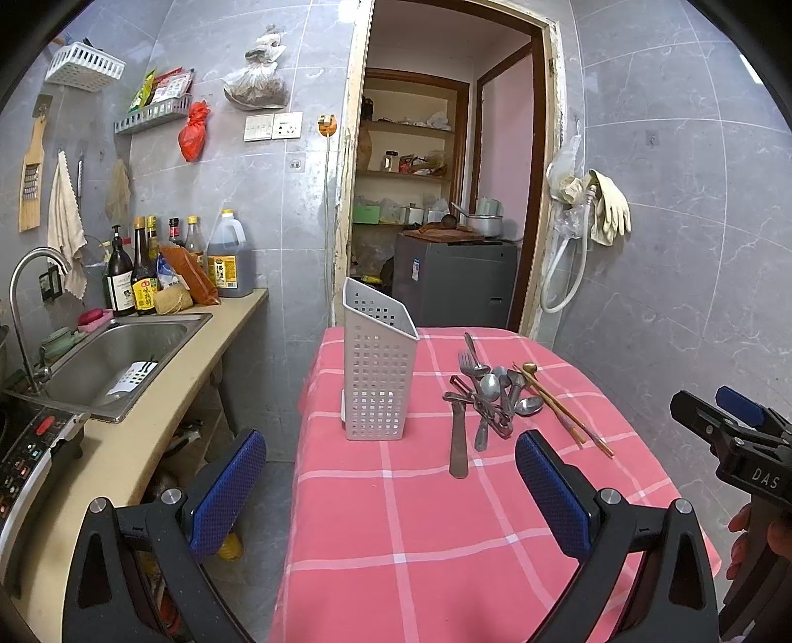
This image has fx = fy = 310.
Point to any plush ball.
Not visible.
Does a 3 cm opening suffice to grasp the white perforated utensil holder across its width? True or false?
False.
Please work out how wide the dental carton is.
No dental carton in this image.
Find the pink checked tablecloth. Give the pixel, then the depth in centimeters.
column 420, row 534, 22.7 cm
